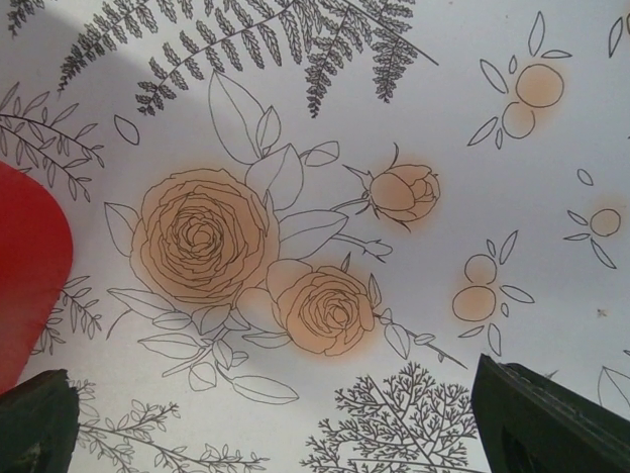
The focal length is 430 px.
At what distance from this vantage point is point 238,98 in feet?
0.373

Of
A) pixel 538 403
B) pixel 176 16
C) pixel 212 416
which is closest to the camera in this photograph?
pixel 538 403

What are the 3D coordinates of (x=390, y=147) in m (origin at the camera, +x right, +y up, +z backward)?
(0.020, 0.024, -0.120)

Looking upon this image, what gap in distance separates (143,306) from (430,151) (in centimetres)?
9.2

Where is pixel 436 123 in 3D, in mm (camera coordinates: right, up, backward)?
(32, 30, -120)

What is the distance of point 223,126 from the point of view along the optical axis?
11.5 centimetres

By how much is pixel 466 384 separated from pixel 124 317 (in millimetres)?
104

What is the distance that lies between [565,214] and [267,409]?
0.103 m

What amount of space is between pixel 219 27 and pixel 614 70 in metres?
0.105

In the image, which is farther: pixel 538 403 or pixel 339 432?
pixel 339 432

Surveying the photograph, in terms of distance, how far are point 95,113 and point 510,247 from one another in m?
0.120

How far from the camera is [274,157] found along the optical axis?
4.62 inches

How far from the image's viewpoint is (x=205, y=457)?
0.431 feet

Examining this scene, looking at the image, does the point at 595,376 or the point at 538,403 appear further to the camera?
the point at 595,376

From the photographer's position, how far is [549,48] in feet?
0.391

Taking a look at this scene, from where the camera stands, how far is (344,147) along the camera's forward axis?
0.389ft

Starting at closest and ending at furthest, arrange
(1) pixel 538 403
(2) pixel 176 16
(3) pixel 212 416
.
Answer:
(1) pixel 538 403, (2) pixel 176 16, (3) pixel 212 416

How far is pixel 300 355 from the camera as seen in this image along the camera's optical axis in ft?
0.420

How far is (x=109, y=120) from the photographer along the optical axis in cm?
11.1

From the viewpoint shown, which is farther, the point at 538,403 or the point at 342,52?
the point at 342,52

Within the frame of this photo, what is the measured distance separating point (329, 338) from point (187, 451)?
57mm

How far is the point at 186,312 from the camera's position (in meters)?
0.123

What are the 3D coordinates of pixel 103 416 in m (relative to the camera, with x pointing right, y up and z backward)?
(-0.065, -0.055, -0.126)
